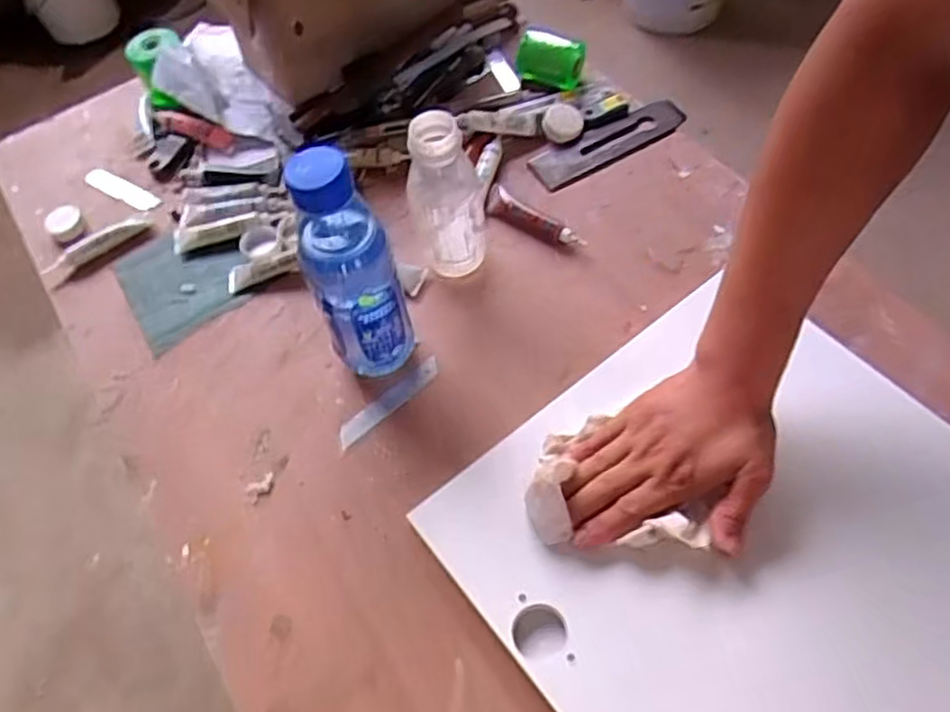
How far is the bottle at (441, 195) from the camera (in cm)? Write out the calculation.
Opposite edges: (420, 113), (470, 275)
Physical span: about 14.1 cm
Span in the image = sqrt((470 - 420)^2 + (275 - 113)^2) = 170 px
Focal length: about 710 px
Distance = focal length * physical span / span in the image = 710 * 14.1 / 170 = 58.9 cm
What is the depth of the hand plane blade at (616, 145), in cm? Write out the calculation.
Opposite edges: (536, 178), (679, 108)
Physical span: about 16.1 cm
Span in the image = sqrt((679 - 536)^2 + (178 - 108)^2) = 159 px
Distance = focal length * physical span / span in the image = 710 * 16.1 / 159 = 71.9 cm
